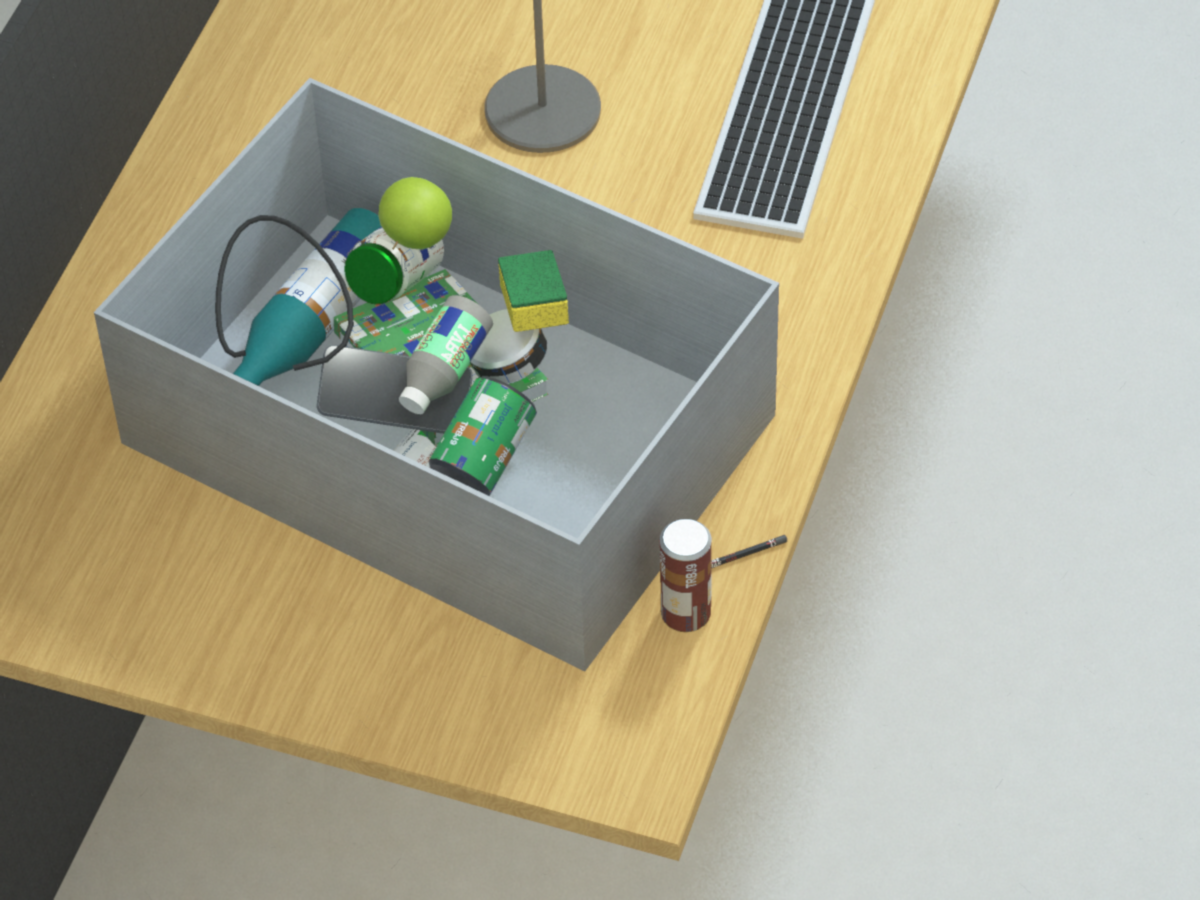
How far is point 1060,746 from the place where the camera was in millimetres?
4492

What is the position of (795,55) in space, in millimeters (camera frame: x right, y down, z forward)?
(234, -473, 4081)

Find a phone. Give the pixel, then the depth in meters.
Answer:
(379, 391), 3.603 meters

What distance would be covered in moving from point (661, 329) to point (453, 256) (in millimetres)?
278

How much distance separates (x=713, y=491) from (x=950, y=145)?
1639 mm

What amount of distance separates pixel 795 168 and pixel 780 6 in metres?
0.271

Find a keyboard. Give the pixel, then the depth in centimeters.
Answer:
(784, 115), 401.5 centimeters

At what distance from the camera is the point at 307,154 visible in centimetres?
384.5

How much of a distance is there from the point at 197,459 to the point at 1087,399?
163.6 cm

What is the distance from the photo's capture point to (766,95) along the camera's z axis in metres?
4.036

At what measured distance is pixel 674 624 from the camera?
3562 millimetres

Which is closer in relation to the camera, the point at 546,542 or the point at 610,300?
the point at 546,542

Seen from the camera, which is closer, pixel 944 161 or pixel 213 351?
pixel 213 351

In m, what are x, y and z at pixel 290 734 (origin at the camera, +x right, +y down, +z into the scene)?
(-0.318, 0.293, 3.504)

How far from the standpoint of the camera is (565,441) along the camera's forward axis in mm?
3733

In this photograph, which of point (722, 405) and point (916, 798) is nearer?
point (722, 405)

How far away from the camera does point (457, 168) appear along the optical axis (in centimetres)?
374.4

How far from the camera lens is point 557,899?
4.363 meters

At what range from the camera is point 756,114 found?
13.180 feet
